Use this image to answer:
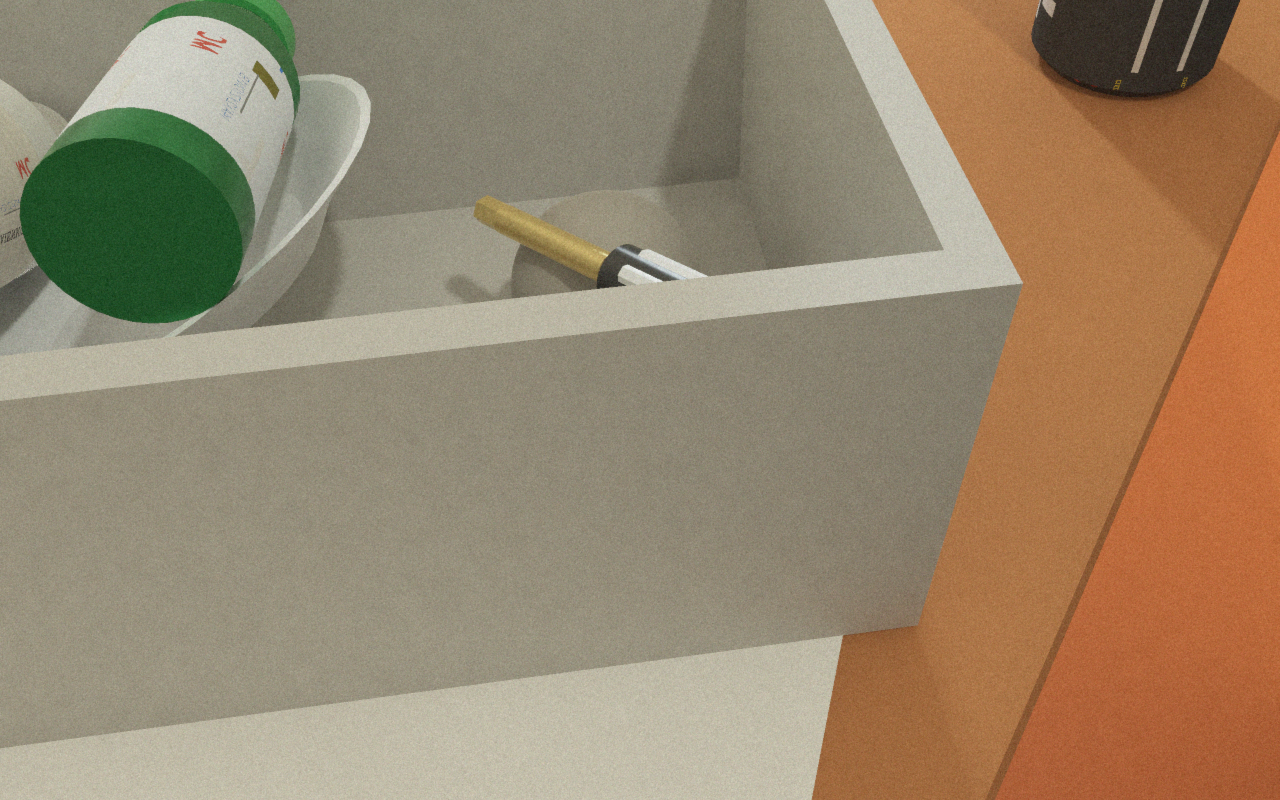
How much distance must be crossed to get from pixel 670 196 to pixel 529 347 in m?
0.22

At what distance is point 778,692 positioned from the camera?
277mm

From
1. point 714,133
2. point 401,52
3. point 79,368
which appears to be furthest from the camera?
point 714,133

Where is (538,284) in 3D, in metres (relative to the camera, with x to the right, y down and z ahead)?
(-0.028, -0.032, 0.310)

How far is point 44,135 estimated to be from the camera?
0.992 ft

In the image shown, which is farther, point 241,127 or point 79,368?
point 241,127

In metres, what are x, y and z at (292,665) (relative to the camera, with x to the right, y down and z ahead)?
(-0.082, 0.063, 0.262)

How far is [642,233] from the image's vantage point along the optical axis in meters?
0.31

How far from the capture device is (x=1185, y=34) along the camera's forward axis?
41.7cm

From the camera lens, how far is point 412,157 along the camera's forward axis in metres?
0.38

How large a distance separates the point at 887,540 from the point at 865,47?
113mm

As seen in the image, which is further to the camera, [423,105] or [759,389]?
[423,105]

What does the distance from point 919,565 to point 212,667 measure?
168 mm

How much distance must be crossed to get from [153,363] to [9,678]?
0.355 feet

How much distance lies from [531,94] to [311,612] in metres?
0.20

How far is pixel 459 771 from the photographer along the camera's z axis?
0.27m

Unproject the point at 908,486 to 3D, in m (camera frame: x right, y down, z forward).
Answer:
(0.058, 0.019, 0.240)

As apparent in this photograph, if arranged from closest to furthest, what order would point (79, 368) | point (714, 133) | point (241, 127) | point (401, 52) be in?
point (79, 368) → point (241, 127) → point (401, 52) → point (714, 133)

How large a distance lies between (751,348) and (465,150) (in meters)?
0.21

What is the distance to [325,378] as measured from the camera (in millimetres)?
193

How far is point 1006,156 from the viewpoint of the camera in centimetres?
42.0

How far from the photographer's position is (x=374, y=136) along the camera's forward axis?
0.38m
